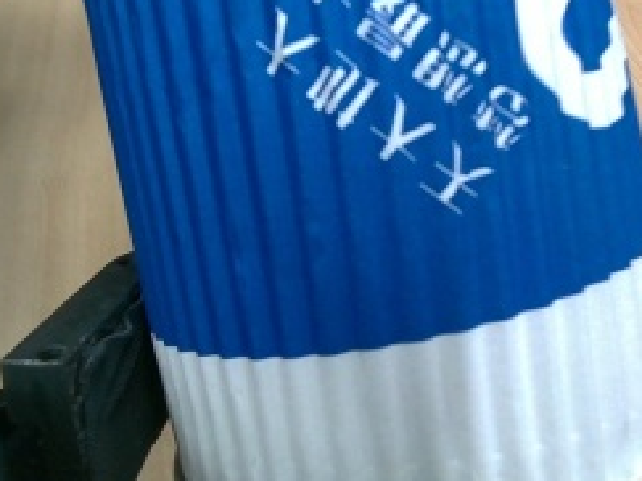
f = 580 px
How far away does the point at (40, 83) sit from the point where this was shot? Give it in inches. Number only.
10.9
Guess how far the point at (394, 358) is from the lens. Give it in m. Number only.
0.054
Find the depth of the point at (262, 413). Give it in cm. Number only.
6.0
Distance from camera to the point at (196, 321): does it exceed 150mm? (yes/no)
no
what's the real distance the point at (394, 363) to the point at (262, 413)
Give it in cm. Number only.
1.5
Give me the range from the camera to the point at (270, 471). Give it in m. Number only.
0.061
